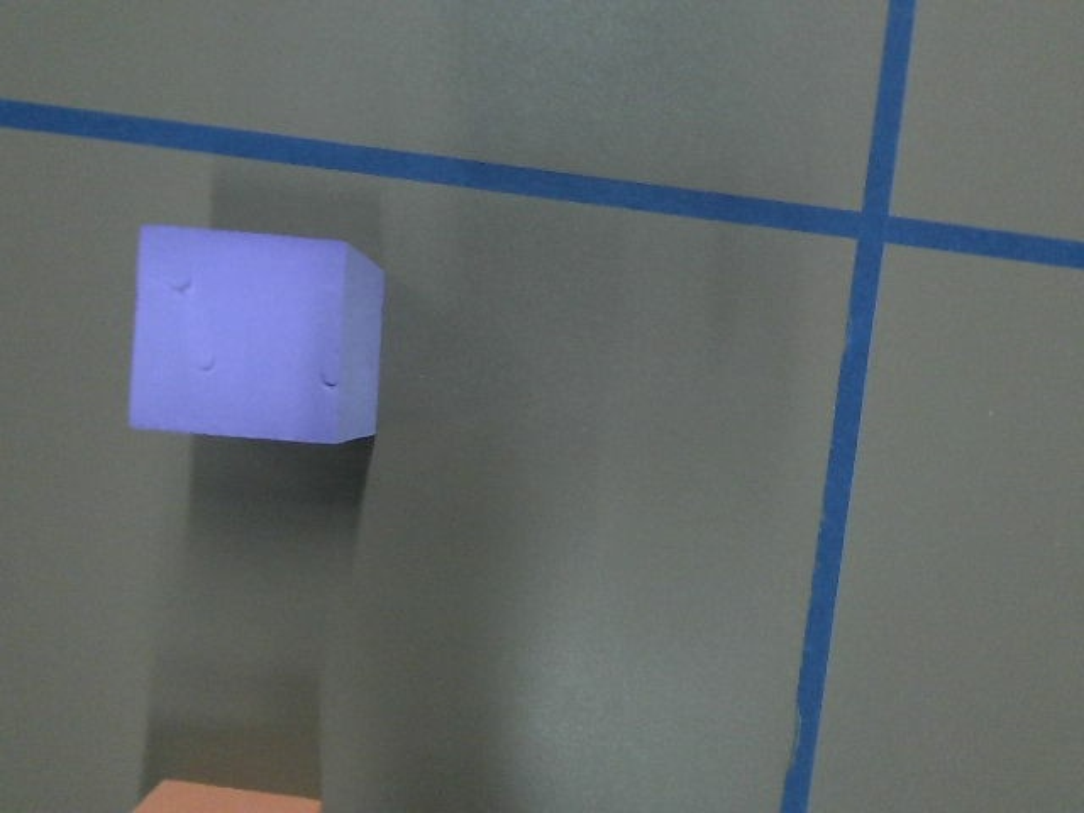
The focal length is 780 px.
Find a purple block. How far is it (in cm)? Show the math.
Location: (258, 326)
Edges: (250, 435), (265, 234)
Apparent size = sqrt((265 - 250)^2 + (435 - 234)^2) = 202 px
Physical size ≈ 6.0 cm
Depth = focal length * physical size / apparent size = 780 * 6.0 / 202 = 23.2 cm
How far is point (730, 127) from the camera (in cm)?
30.0
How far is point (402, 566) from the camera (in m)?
0.299
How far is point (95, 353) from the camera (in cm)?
29.6
